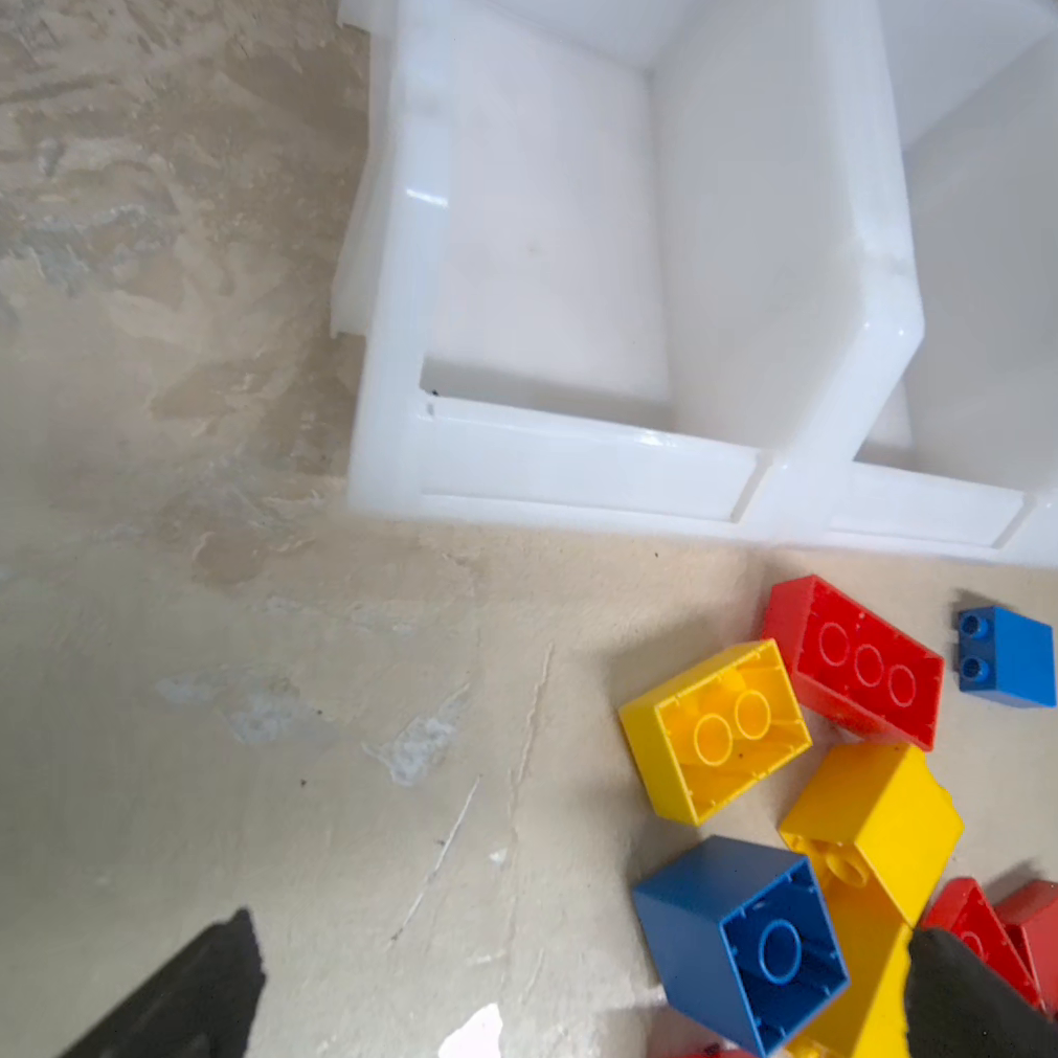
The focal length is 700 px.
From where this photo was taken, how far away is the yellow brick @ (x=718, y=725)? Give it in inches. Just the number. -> 7.8
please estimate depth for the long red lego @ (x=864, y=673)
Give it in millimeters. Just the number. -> 232
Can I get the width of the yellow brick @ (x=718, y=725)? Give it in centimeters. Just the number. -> 3.6
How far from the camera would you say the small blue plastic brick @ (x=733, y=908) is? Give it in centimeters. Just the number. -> 16.6
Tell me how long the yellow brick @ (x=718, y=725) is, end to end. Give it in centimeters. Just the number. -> 5.2
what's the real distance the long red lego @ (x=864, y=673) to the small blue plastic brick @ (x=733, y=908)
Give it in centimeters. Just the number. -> 9.8
